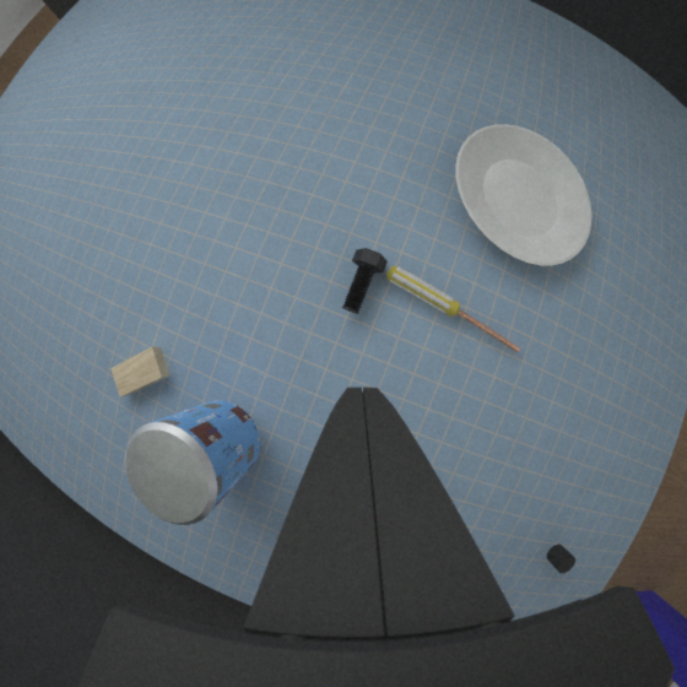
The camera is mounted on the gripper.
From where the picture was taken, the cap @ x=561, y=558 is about 25 centimetres away.
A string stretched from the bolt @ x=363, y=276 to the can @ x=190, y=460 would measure 19 centimetres.
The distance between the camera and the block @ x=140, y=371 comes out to 28 centimetres.
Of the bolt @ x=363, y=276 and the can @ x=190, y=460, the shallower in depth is the can.
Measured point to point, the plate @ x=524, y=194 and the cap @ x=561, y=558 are 39 centimetres apart.
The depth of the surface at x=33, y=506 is 35 centimetres.
